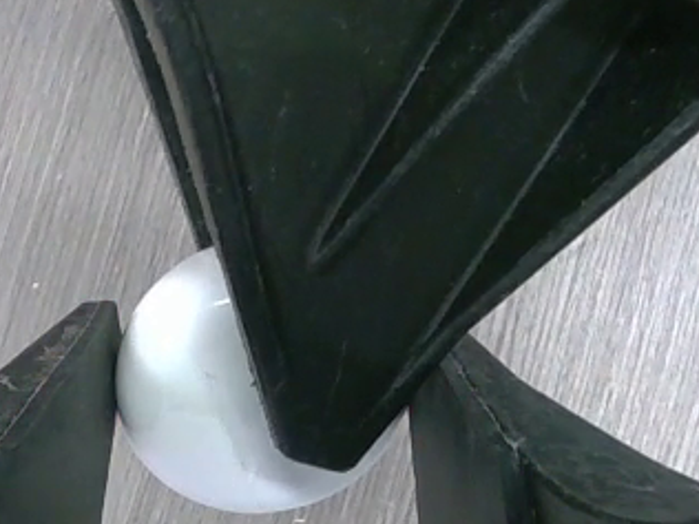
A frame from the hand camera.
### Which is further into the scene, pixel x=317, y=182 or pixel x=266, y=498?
pixel x=266, y=498

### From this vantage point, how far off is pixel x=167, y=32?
8.5cm

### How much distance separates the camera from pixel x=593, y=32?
10.0cm

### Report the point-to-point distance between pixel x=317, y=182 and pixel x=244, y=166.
0.9cm

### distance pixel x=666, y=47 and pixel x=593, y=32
0.8cm

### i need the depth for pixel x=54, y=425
10.2cm

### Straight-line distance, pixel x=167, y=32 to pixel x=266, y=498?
8.6cm

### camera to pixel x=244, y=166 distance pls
9.7cm

